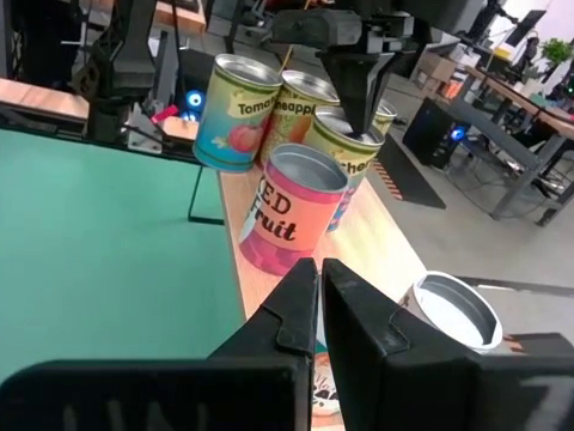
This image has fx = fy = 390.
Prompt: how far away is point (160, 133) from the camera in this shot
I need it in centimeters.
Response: About 66.2 centimeters

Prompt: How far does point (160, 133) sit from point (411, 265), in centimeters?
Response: About 47.9 centimeters

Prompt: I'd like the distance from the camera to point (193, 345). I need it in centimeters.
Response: About 39.8 centimeters

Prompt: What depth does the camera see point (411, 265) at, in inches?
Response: About 15.0 inches

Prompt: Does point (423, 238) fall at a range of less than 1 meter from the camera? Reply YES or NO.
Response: NO

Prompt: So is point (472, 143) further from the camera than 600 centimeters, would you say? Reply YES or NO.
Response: NO

